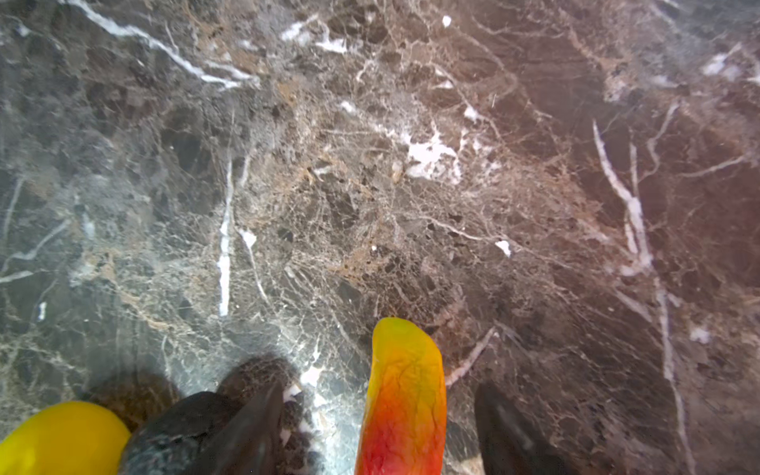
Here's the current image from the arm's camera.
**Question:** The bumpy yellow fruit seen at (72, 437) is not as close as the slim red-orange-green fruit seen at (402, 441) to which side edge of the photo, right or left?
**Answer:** right

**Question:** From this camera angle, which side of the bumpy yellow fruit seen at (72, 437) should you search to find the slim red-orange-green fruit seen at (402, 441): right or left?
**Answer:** right

